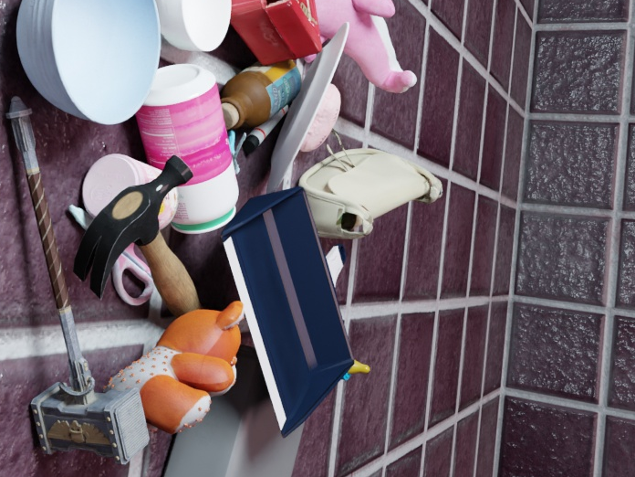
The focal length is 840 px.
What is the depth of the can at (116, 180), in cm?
81.5
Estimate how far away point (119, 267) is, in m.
0.83
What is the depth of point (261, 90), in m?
0.99
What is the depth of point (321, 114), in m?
1.19
